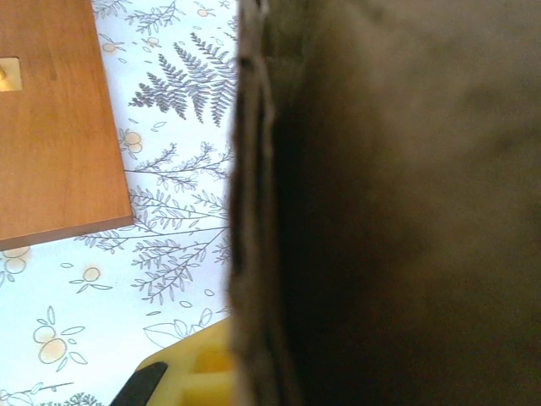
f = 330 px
Q: Depth to the wooden board at pixel (x=51, y=127), please. A rough figure will do. Write numbers in words.
A: Twenty centimetres.
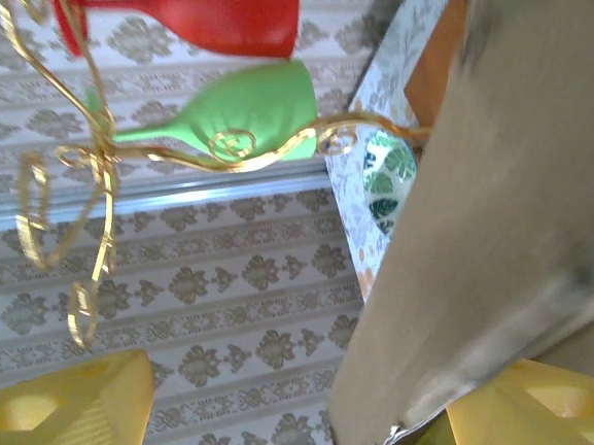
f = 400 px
Q: Depth to the green plastic goblet at pixel (x=222, y=116), please. A rough figure will do. Write numbers in words.
A: Thirty centimetres.
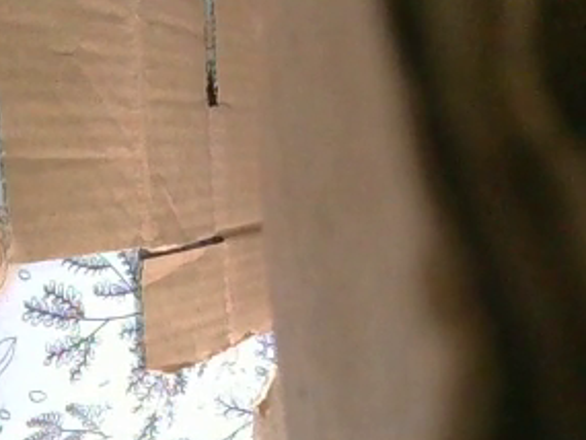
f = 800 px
Q: Depth to the cardboard wall at pixel (x=107, y=7), please. A rough figure will do. Write numbers in words.
A: Twenty-seven centimetres.
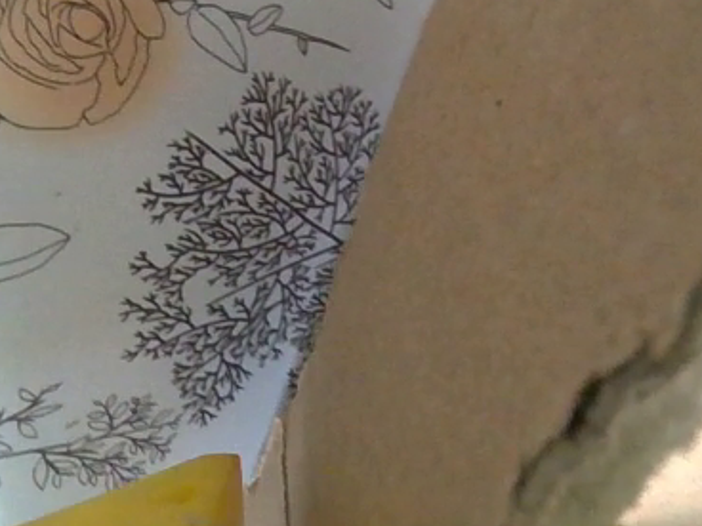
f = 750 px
Q: Depth to pixel (x=367, y=138), please. A rough figure will do. Write numbers in words.
A: Twelve centimetres.
